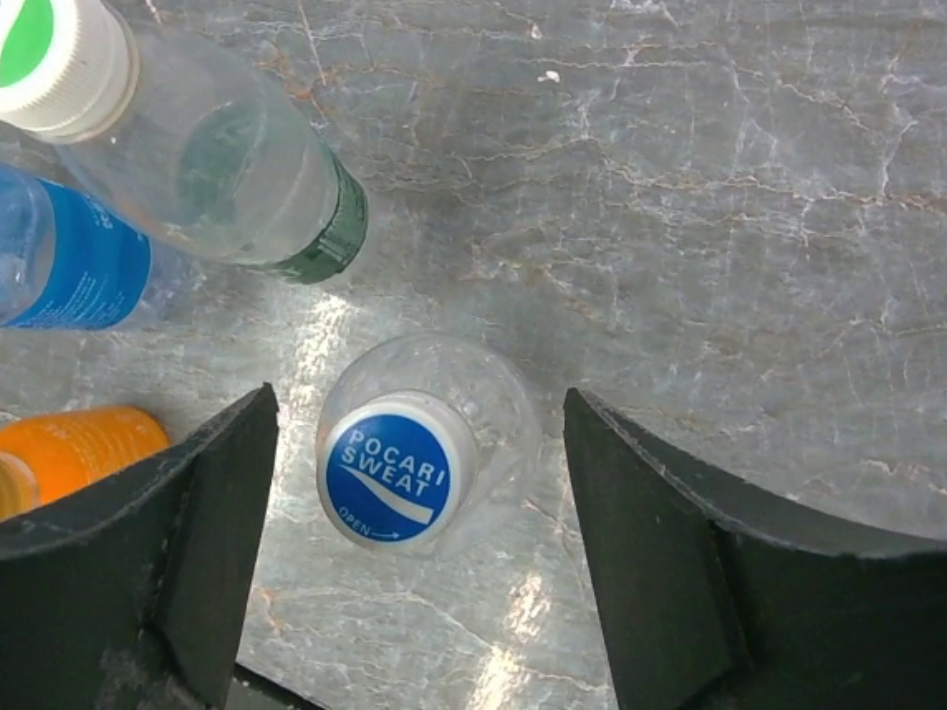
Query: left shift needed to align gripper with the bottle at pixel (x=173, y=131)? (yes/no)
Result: yes
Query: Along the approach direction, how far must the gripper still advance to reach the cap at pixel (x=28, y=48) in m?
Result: 0.036m
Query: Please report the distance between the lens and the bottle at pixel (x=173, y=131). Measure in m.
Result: 0.158m
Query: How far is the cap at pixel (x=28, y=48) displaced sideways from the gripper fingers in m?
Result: left: 0.073m
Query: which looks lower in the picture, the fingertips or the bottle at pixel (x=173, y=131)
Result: the fingertips
